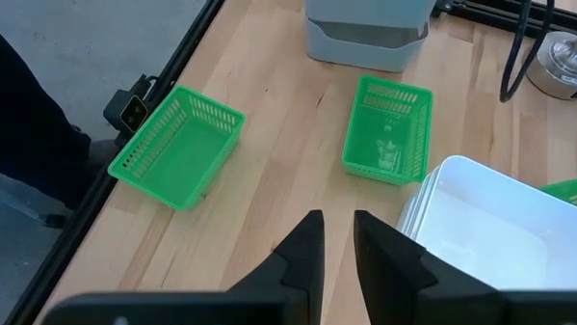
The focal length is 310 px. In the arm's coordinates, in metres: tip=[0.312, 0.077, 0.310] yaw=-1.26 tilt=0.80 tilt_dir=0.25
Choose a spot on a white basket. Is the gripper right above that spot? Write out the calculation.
White basket: pixel (525, 241)
Where the gripper would land: (298, 295)
Offset right in the image ≈ 0.301 m
Offset up in the image ≈ 0.065 m
Image right, in the arm's axes = (cos(yaw), sin(yaw)) = (cos(-1.26), sin(-1.26)) = (0.306, -0.952)
Image up, in the arm's axes = (-sin(yaw), cos(yaw)) = (0.952, 0.306)
Move = offset right × image right + offset up × image up = 0.301 × (0.306, -0.952) + 0.065 × (0.952, 0.306) = (0.154, -0.267) m
Target = tip + move = (0.312, 0.077) + (0.154, -0.267) = (0.466, -0.190) m
Distance to move = √(0.154² + (-0.267)²) = 0.308 m
Lined up (within 0.02 m)? 0.308 ≥ 0.02, so no
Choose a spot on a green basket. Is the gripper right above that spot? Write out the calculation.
Green basket: pixel (170, 160)
Where the gripper would land: (298, 295)
Offset right in the image ≈ -0.192 m
Offset up in the image ≈ 0.184 m
Image right, in the arm's axes = (cos(yaw), sin(yaw)) = (cos(-1.26), sin(-1.26)) = (0.306, -0.952)
Image up, in the arm's axes = (-sin(yaw), cos(yaw)) = (0.952, 0.306)
Move = offset right × image right + offset up × image up = -0.192 × (0.306, -0.952) + 0.184 × (0.952, 0.306) = (0.116, 0.239) m
Target = tip + move = (0.312, 0.077) + (0.116, 0.239) = (0.428, 0.316) m
Distance to move = √(0.116² + 0.239²) = 0.266 m
Lined up (within 0.02 m)? 0.266 ≥ 0.02, so no
